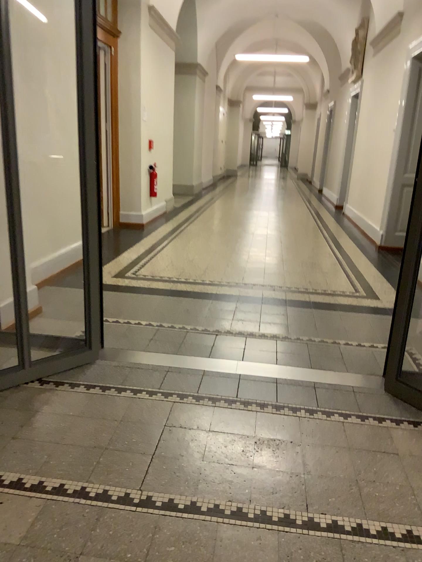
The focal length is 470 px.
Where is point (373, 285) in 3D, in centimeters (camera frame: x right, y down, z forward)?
(158, 10, 449)

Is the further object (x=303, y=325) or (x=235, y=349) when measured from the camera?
(x=303, y=325)

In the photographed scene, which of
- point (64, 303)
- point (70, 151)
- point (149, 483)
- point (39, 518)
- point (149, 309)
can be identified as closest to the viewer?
point (39, 518)

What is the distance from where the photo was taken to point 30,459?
183 cm

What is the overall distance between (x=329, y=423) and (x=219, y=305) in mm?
1722

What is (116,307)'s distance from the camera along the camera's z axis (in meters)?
3.60

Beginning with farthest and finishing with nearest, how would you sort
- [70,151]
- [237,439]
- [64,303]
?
[70,151]
[64,303]
[237,439]

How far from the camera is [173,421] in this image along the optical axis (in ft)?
6.96

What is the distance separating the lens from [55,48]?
392 cm

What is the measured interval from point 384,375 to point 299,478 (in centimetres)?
96

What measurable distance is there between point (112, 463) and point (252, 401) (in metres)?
0.79

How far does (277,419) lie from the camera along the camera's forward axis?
218cm

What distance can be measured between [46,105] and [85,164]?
183 cm

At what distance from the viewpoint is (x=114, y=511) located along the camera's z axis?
159 cm

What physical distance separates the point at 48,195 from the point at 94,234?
176 cm

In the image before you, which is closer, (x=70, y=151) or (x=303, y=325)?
(x=303, y=325)

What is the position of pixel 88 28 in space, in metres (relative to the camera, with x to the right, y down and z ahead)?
(-1.03, -2.08, 3.93)

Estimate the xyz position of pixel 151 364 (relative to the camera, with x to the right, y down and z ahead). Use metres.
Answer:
(-0.33, 0.51, 2.66)

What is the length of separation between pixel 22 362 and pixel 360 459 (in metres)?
1.72

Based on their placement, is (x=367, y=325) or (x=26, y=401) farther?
(x=367, y=325)

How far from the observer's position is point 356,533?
1546mm

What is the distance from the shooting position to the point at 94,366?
2594 mm

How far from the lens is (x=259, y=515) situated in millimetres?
1600
